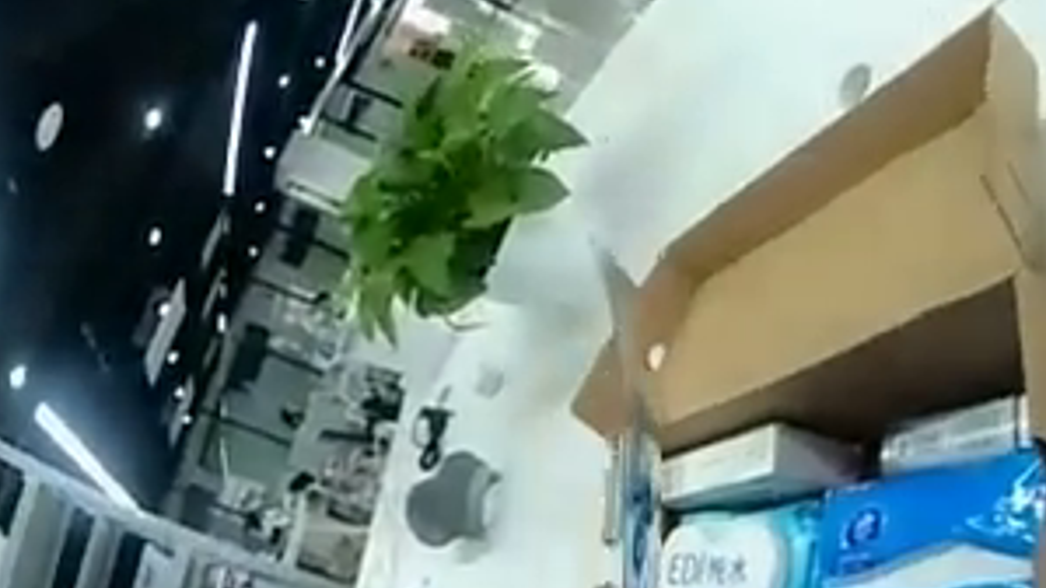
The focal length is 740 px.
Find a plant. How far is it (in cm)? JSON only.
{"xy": [435, 204], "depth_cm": 79.1}
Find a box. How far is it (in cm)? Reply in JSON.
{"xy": [879, 285], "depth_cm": 31.6}
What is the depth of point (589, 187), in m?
1.092
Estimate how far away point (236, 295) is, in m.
5.389
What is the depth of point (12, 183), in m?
2.394
